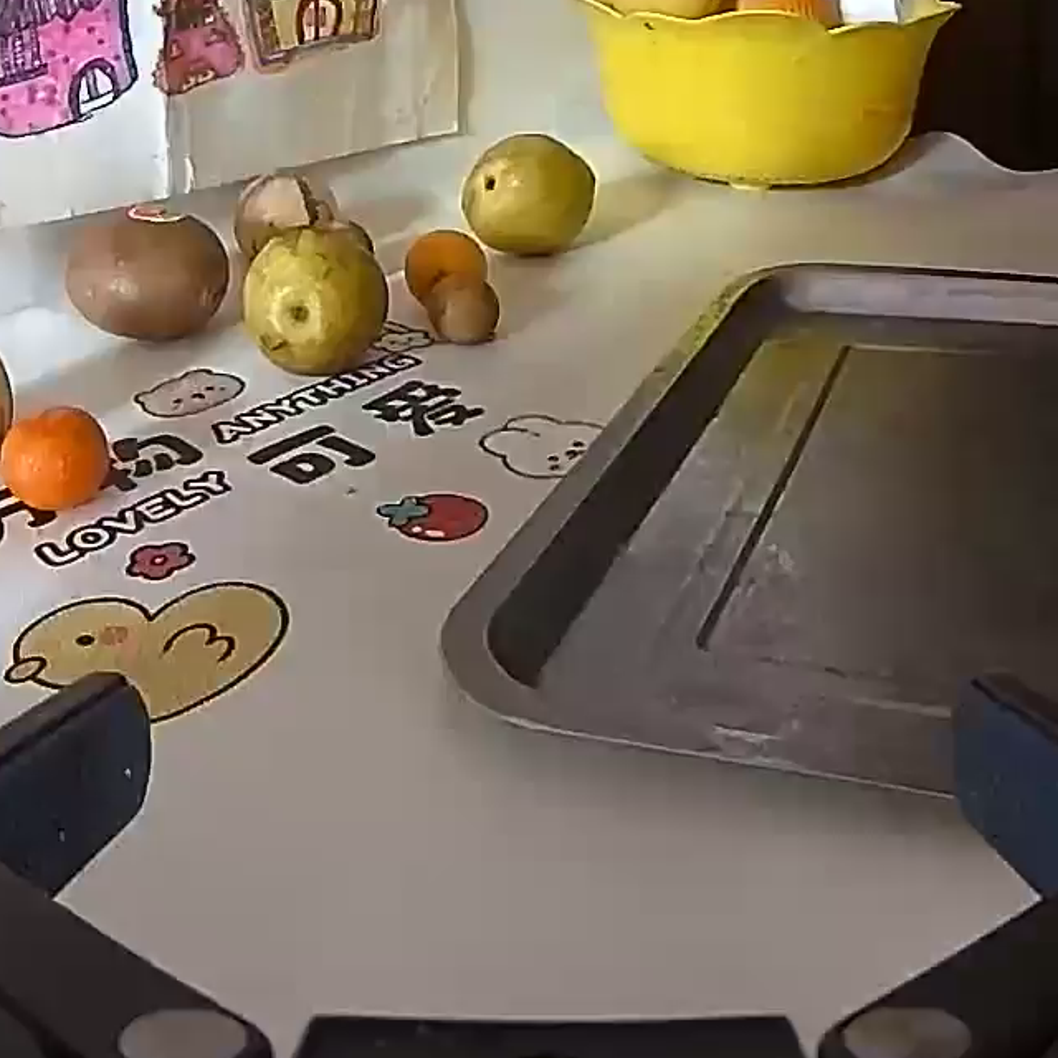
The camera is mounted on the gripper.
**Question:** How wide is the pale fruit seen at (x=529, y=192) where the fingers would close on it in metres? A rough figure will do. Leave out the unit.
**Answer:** 0.05

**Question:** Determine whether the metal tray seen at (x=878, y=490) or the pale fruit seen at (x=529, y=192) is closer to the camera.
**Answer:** metal tray

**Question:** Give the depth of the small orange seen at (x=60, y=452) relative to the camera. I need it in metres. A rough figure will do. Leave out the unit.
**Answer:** 0.34

